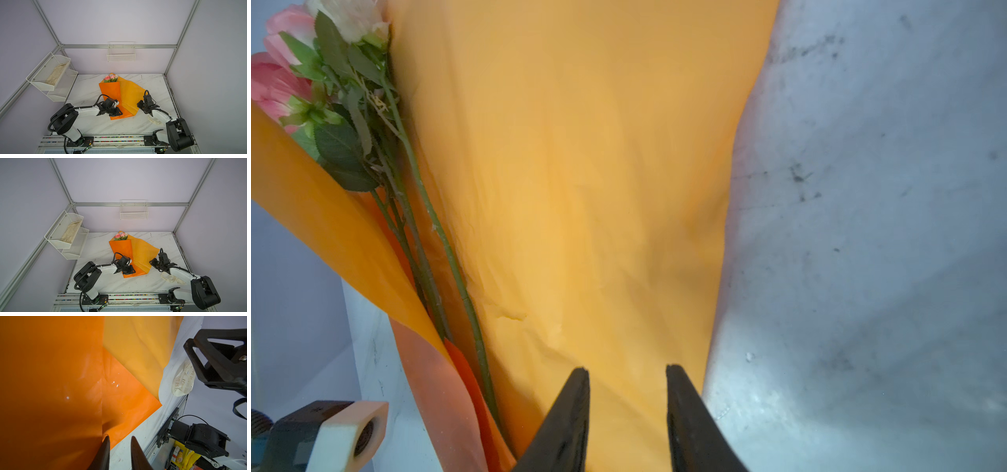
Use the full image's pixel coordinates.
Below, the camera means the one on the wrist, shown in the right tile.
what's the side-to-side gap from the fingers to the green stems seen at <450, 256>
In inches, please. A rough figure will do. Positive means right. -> -6
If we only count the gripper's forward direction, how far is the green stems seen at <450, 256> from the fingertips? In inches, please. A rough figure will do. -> 6
